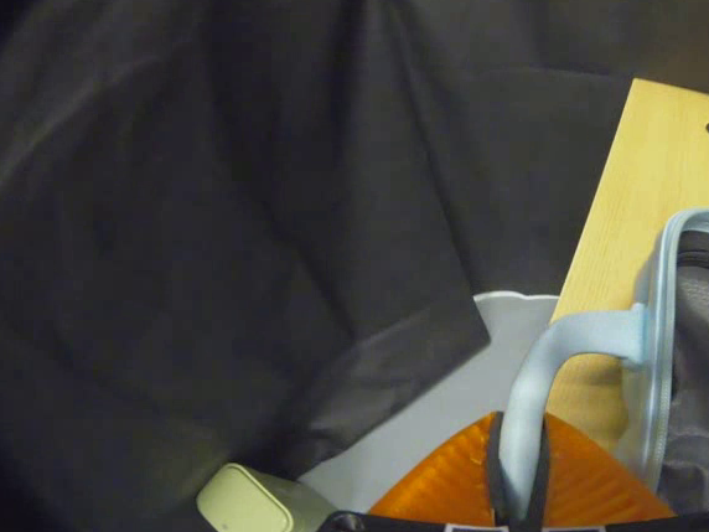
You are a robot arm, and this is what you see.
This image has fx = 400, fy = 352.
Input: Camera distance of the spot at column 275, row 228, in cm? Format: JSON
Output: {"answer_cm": 57.7}
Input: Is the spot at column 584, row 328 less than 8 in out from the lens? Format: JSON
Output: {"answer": true}
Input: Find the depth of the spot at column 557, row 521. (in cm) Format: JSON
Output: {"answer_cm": 6.4}
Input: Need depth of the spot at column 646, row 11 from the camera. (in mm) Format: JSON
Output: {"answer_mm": 322}
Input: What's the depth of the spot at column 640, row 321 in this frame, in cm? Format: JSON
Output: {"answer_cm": 14.8}
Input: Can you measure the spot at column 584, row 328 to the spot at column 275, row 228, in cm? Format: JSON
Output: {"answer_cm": 49.1}
